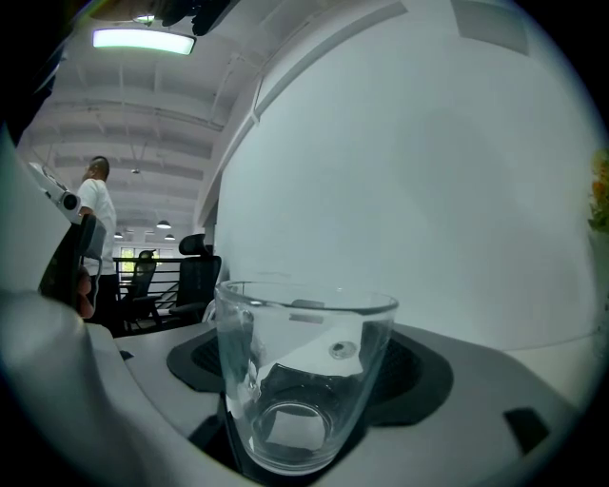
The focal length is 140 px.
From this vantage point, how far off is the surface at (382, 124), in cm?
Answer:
29.6 centimetres
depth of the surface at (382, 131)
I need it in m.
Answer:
0.298 metres
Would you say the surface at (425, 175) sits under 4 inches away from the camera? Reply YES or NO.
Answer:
NO
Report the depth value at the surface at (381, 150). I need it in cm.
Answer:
30.5 centimetres
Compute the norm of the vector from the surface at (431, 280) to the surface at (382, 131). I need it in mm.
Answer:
382 millimetres
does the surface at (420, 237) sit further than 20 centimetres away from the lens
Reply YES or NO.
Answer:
YES
